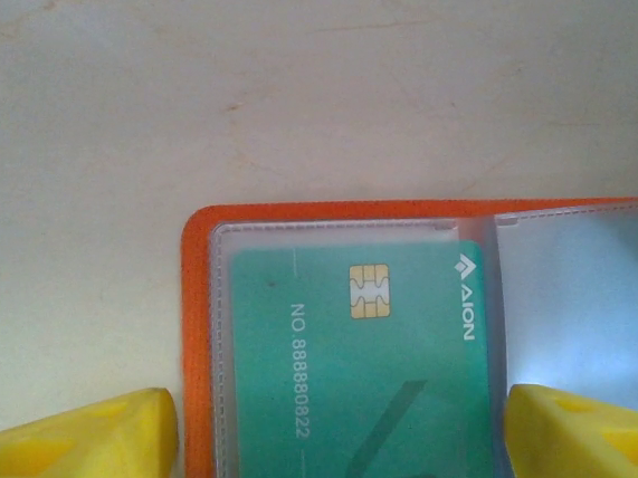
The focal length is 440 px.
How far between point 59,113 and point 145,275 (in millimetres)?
38

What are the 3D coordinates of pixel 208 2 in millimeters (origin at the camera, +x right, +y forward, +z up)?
(-25, 98, 52)

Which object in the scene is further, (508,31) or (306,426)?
(508,31)

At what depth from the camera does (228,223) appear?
9.4 centimetres

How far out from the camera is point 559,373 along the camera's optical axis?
9.7 cm

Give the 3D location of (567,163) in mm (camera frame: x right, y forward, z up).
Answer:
(64, 110, 19)

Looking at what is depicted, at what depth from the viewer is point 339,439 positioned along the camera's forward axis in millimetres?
89

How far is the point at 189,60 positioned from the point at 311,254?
50 mm

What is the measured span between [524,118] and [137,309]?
0.335 feet

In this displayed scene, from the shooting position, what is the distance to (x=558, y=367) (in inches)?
3.83

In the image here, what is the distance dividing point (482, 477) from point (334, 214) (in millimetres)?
66

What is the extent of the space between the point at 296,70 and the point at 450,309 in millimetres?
64

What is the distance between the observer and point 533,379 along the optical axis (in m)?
0.096

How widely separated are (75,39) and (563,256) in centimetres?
11.7

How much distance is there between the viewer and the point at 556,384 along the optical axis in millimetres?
97

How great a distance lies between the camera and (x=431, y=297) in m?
0.094

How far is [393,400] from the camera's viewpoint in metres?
0.091

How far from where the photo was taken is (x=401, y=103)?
10.4 centimetres

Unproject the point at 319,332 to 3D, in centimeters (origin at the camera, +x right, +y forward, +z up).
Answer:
(0.0, 9.0, -1.9)
